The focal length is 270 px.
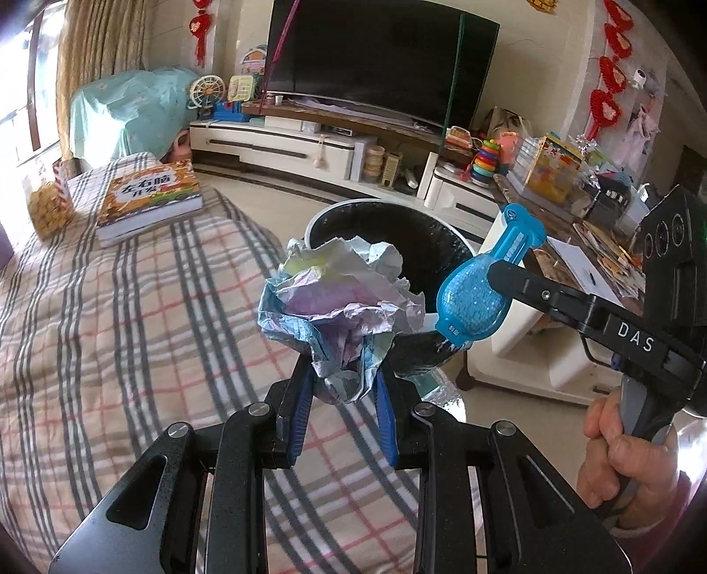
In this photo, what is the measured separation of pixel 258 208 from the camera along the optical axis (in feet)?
4.141

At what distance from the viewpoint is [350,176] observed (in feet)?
4.337

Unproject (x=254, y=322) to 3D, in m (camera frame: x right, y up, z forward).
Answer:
(-0.070, -0.026, 0.217)

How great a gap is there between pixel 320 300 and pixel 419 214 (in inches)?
11.48

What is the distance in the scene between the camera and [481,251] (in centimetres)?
101.5

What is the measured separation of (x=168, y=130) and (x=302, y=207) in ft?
3.575

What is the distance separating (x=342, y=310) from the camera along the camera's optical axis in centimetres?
10.1

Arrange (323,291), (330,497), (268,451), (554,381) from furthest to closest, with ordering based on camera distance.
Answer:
(554,381) > (330,497) > (323,291) > (268,451)

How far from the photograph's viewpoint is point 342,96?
1199 millimetres

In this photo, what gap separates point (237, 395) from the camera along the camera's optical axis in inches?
6.93

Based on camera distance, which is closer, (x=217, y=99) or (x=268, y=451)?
(x=268, y=451)

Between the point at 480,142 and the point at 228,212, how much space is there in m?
1.268

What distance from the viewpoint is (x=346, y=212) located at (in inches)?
13.37

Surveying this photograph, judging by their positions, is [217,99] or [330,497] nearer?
[330,497]

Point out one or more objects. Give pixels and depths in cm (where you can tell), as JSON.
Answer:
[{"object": "snack jar", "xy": [47, 208]}, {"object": "TV", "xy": [380, 58], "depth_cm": 97.6}, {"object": "blue plastic package", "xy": [482, 283], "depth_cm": 14.6}, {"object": "plaid cloth", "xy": [111, 309], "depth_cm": 19.3}, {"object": "crumpled paper ball", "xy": [340, 305], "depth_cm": 10.5}, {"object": "white cabinet", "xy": [283, 144], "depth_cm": 129.4}]

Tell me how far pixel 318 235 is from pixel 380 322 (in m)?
0.217

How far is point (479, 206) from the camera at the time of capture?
3.732 ft

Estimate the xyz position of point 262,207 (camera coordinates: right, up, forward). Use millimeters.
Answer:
(-384, 414, 1274)
